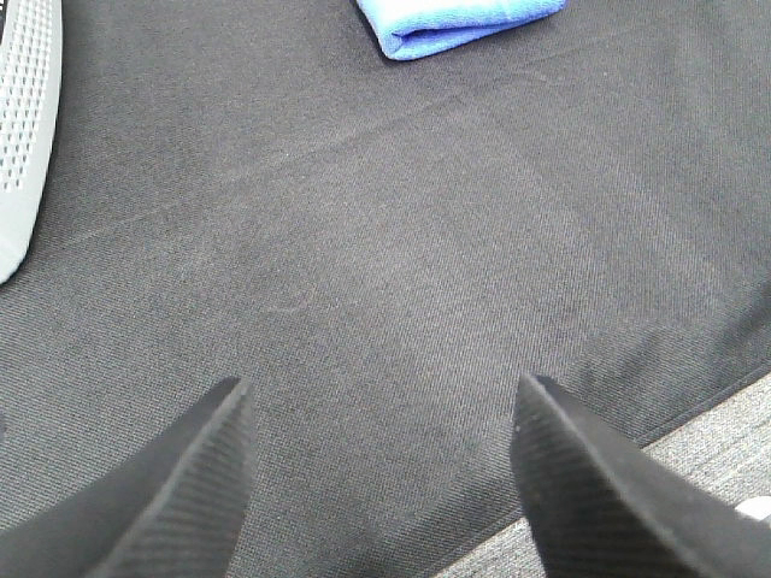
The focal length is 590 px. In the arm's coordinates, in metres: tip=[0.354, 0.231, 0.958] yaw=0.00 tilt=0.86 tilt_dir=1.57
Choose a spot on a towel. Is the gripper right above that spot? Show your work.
Towel: pixel (413, 29)
Going straight down, the gripper lands at: (368, 523)
Error right in the image ≈ 0.029 m
Error up in the image ≈ 0.347 m
Image right, in the arm's axes = (cos(yaw), sin(yaw)) = (cos(0.00), sin(0.00)) = (1.000, 0.000)
Image up, in the arm's axes = (-sin(yaw), cos(yaw)) = (0.000, 1.000)
Move = error right × image right + error up × image up = 0.029 × (1.000, 0.000) + 0.347 × (0.000, 1.000) = (0.029, 0.347) m
Goal = tip + move = (0.354, 0.231) + (0.029, 0.347) = (0.383, 0.578) m
Distance to move = √(0.029² + 0.347²) = 0.348 m
Lined up (within 0.02 m)? 0.348 ≥ 0.02, so no
